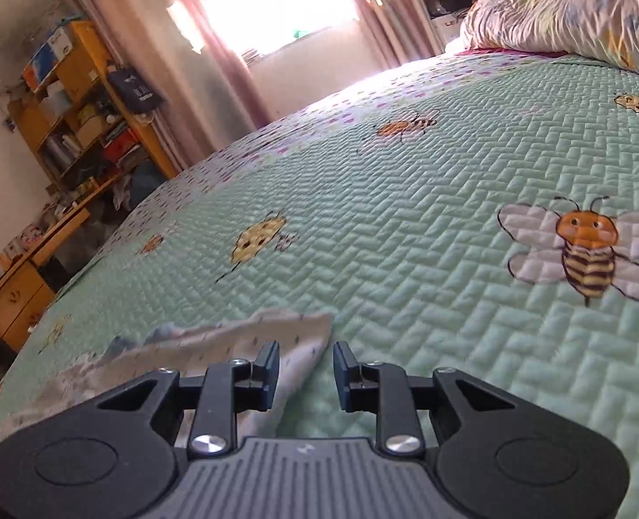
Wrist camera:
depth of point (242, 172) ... 79.3 cm
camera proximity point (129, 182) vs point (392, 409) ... point (392, 409)
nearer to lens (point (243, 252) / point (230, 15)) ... point (243, 252)
